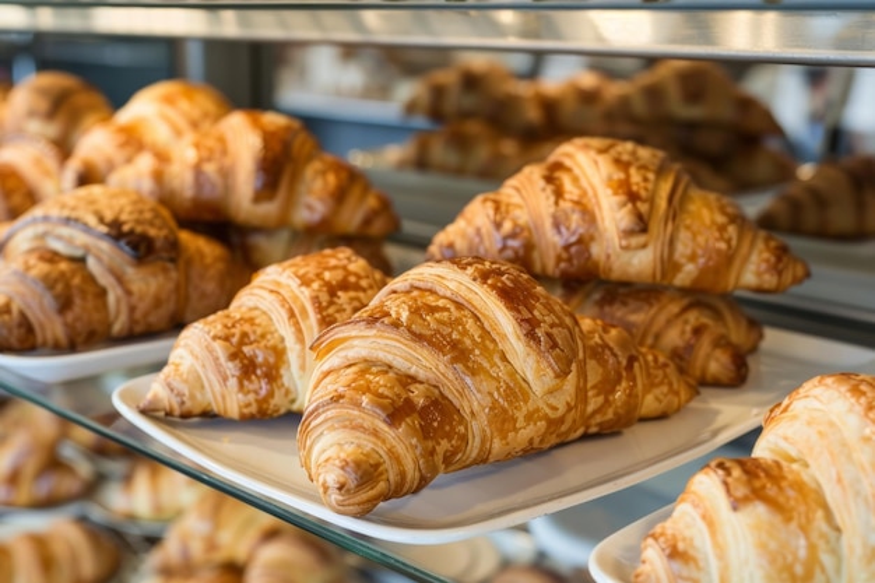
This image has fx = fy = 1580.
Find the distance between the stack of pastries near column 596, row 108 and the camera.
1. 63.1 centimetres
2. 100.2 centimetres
2.
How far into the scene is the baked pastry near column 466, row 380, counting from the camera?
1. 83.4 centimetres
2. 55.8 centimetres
2.
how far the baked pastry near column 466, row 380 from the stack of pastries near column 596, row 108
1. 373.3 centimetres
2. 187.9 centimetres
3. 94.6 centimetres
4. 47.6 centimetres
4.
